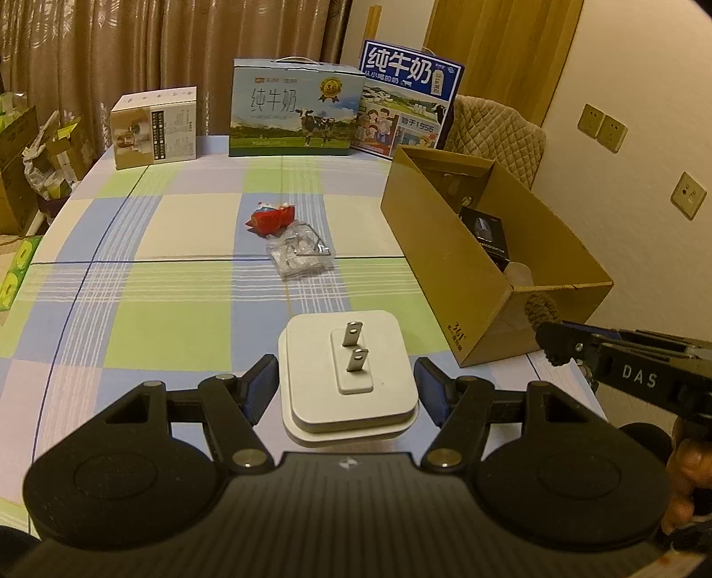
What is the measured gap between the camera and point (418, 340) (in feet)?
1.269

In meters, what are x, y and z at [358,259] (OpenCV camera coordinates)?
(0.015, -0.033, 0.475)

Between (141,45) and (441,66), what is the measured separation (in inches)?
50.75

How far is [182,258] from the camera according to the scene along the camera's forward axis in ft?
1.343

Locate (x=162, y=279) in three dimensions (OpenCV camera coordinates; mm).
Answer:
(-237, -5, 378)

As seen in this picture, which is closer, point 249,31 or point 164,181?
point 164,181

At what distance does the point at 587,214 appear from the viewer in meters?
0.774

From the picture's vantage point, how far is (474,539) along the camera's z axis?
0.125ft

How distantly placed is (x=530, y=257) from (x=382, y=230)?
254mm

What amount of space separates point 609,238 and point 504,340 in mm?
687

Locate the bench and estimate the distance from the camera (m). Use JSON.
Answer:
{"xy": [156, 289], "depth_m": 0.363}

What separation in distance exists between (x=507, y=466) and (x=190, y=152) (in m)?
0.713

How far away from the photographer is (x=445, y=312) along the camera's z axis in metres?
0.391

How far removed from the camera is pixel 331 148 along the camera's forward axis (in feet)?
2.302

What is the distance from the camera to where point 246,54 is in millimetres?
1203

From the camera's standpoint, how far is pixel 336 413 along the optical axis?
0.118 m

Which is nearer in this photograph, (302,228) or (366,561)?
(366,561)

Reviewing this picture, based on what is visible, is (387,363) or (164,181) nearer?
(387,363)
